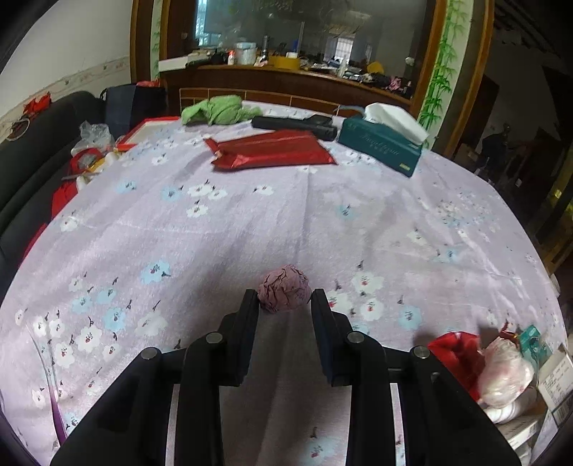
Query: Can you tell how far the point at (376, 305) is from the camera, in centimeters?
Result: 15.7 cm
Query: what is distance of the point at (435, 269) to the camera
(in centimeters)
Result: 18.9 cm
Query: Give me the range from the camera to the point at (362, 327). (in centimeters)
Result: 14.3 cm
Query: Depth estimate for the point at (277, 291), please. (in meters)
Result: 0.118 m
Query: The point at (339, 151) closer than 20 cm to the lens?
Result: No
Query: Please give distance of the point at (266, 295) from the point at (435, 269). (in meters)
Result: 0.180 m
